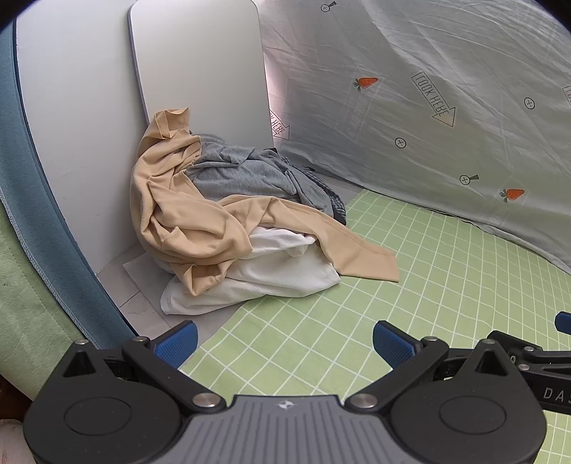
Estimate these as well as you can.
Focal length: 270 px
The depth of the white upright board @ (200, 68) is 49 cm.
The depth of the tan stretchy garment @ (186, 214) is 41 cm.
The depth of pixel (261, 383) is 32 cm.
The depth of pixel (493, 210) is 53 cm.
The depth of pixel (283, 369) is 33 cm.
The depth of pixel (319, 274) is 43 cm.
